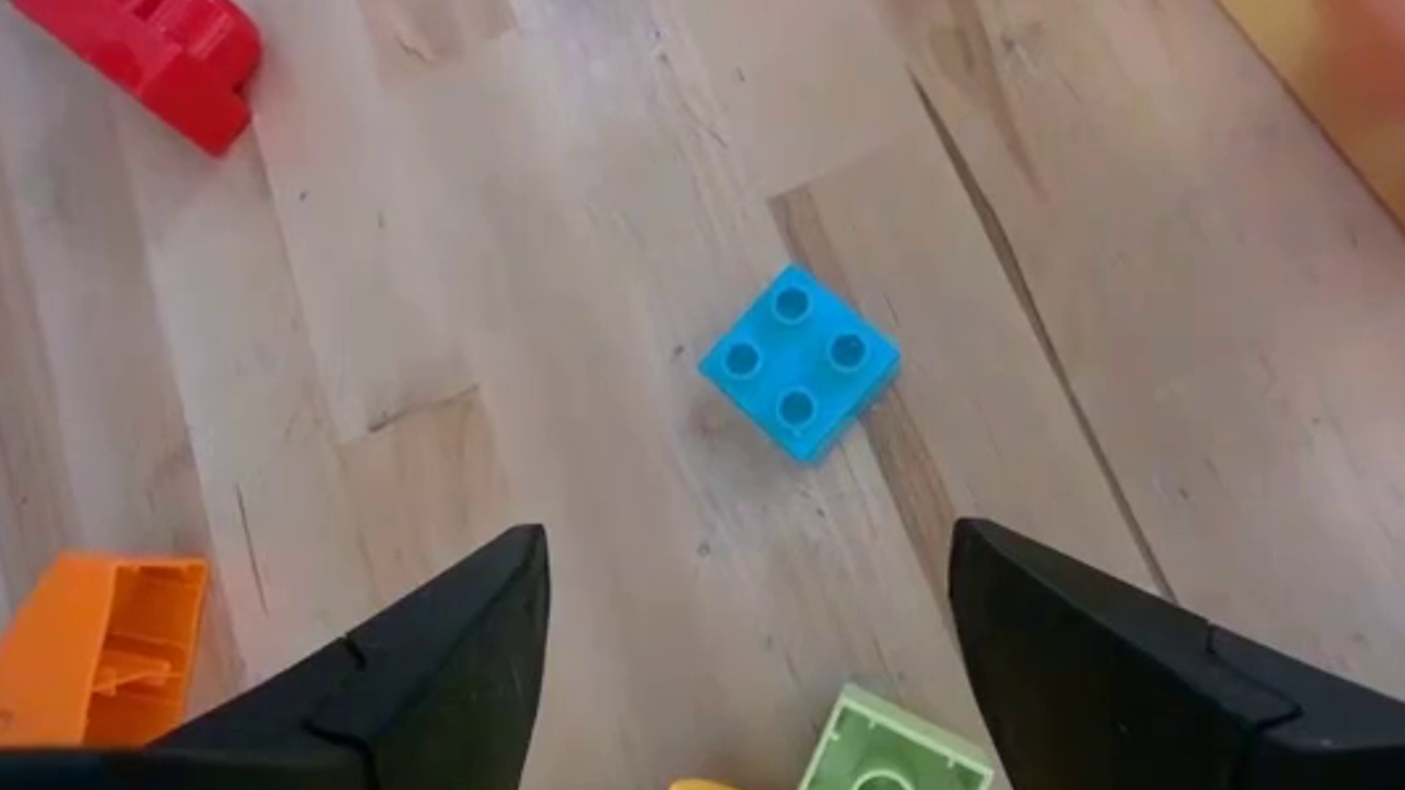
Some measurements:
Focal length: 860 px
The orange block near (77, 680) stays where it is. Does the blue block near (803, 362) need to be moved left or right to reach it? Answer: left
Relative to the green block near (895, 783), which way is the orange block near (77, 680) in the photo: right or left? Answer: left
Does the blue block near (803, 362) have a width below 2 cm? Answer: no
With respect to the picture, does the orange block near (77, 680) head down or up to reach the blue block near (803, 362)? Answer: up
Taking the green block near (895, 783) as the starting point, is the blue block near (803, 362) up or down in the frame? Answer: up
